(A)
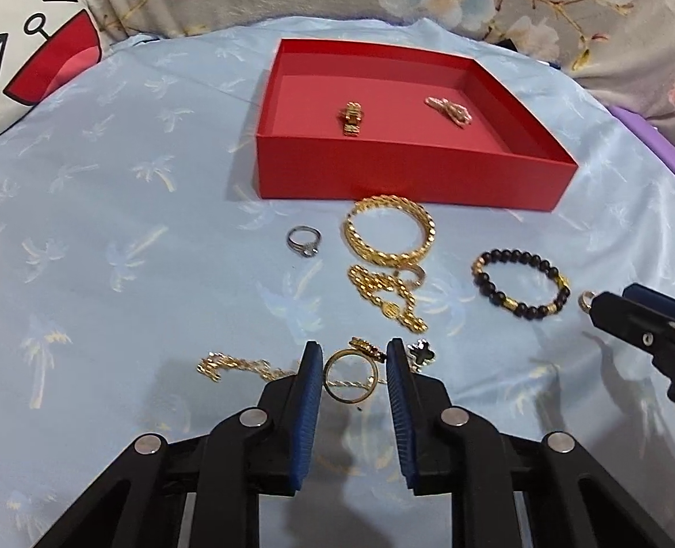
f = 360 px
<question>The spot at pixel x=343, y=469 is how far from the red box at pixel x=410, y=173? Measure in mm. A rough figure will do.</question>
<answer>The distance is about 179 mm.</answer>
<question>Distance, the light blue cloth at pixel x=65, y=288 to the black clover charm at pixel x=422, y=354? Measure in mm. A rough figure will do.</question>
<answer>Looks like 210 mm.</answer>
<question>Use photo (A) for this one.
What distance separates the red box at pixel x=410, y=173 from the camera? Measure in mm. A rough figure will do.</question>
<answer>Roughly 222 mm.</answer>
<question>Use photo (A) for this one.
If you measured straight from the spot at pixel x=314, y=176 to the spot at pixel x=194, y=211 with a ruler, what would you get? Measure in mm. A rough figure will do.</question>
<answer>I'd say 83 mm.</answer>
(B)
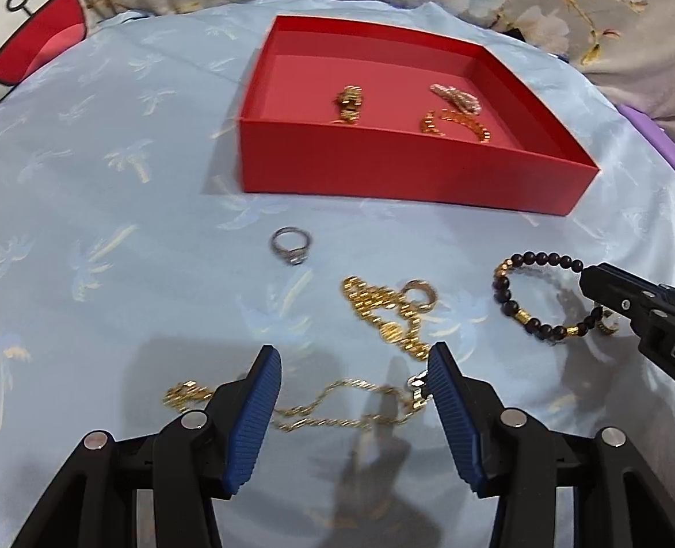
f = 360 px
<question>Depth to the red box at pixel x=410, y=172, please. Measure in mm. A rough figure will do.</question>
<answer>About 193 mm from the camera.</answer>
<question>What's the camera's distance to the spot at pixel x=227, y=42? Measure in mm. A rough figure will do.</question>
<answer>326 mm from the camera.</answer>
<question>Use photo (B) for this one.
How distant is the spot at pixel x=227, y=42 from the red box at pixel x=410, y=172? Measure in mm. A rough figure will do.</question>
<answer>roughly 296 mm</answer>
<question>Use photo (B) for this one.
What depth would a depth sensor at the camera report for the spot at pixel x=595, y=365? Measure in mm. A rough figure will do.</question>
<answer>Around 156 mm.</answer>
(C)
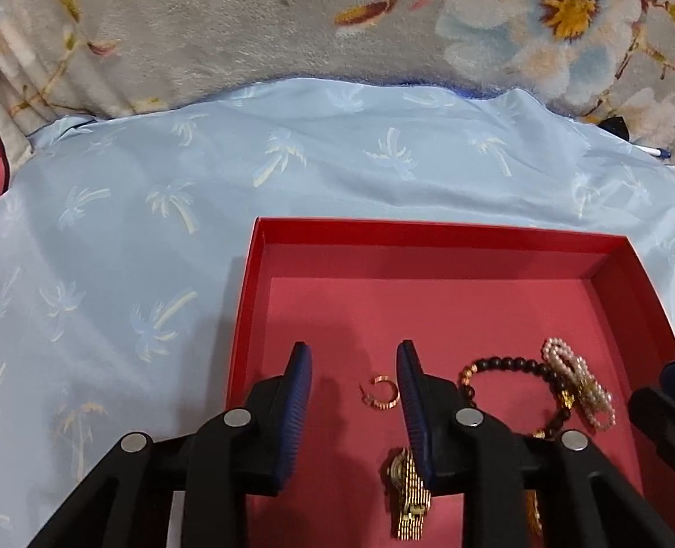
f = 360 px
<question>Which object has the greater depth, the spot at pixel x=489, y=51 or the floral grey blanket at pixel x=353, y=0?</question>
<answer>I think the spot at pixel x=489, y=51.</answer>
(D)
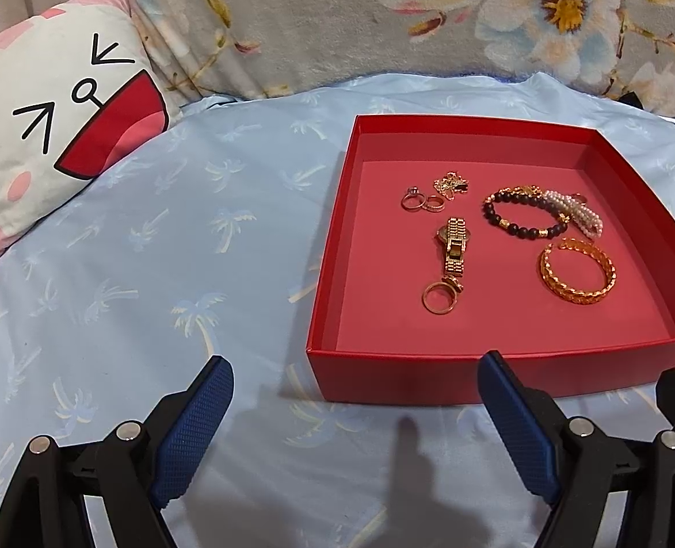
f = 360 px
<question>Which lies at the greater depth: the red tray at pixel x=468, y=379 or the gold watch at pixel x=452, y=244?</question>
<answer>That would be the gold watch.</answer>
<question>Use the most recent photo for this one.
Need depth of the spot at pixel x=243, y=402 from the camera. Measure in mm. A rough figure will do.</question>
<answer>I'd say 171 mm.</answer>
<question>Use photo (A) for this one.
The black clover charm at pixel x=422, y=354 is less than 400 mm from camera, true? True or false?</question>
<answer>true</answer>
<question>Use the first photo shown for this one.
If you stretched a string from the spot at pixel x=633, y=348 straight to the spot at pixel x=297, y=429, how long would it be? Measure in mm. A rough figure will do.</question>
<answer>About 234 mm, straight-line.</answer>
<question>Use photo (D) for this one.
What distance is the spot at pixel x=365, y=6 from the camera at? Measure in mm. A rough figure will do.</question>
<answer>Around 364 mm.</answer>
